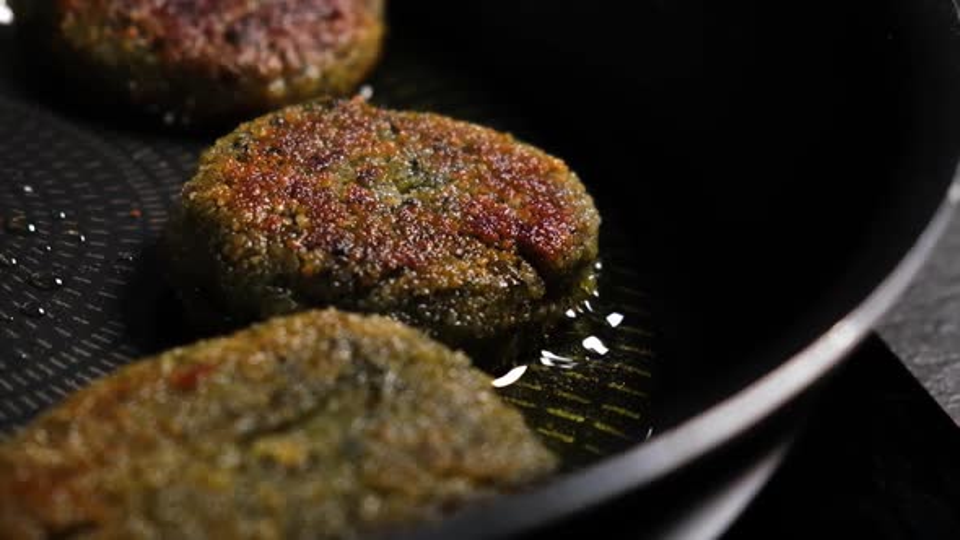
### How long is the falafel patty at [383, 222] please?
Roughly 6.8 centimeters.

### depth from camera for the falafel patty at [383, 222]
Roughly 31.0 centimeters.

